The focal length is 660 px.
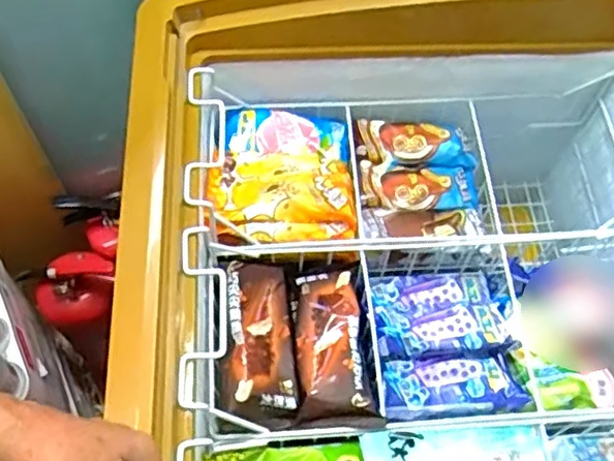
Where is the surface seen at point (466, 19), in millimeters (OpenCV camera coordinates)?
(193, -255, 790)

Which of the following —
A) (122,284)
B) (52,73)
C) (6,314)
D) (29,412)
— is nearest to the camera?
(29,412)

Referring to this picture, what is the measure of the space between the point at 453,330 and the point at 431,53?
1.131ft

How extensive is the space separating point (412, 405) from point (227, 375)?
8.37 inches

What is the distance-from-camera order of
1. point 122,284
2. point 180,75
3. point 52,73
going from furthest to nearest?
point 52,73 → point 180,75 → point 122,284

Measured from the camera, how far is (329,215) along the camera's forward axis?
0.802m

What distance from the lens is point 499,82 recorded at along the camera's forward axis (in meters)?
0.864

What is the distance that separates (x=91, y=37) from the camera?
934mm

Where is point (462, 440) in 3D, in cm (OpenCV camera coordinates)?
(16.0, 21.6, 67.3)

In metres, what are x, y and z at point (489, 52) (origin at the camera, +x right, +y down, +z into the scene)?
(0.229, -0.224, 0.822)

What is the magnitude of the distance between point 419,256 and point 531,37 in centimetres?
30.7

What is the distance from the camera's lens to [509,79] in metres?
0.861

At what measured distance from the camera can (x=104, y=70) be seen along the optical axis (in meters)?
1.005

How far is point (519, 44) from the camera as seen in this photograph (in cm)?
81.6

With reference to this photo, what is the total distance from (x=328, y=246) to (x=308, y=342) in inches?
4.64

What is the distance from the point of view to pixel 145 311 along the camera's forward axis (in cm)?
65.6

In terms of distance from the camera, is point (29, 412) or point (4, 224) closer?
point (29, 412)

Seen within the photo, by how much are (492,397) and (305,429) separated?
0.739ft

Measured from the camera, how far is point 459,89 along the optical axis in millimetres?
872

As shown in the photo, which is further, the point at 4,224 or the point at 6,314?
the point at 4,224

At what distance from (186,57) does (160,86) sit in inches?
2.82

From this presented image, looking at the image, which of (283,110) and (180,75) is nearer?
(180,75)

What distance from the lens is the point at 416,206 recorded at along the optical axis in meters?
0.870
